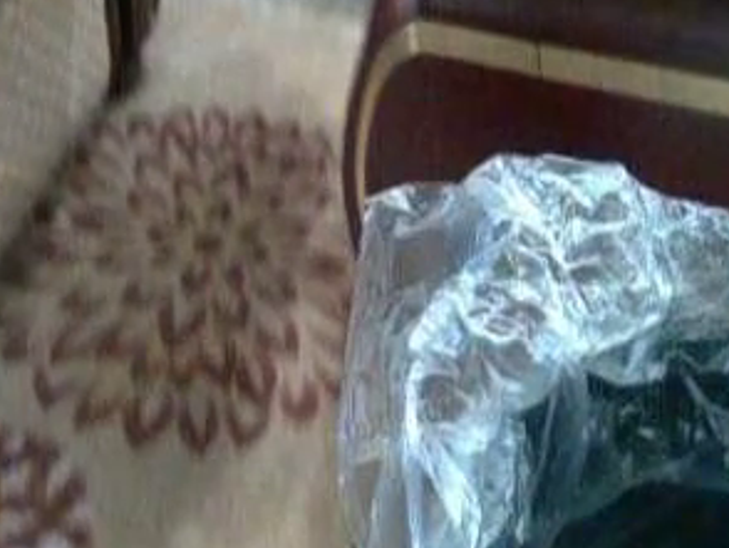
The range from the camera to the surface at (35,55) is 968 millimeters.
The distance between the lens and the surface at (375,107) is 552 millimeters.
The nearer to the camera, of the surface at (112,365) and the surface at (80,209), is the surface at (112,365).
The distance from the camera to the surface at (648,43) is 513 millimeters.
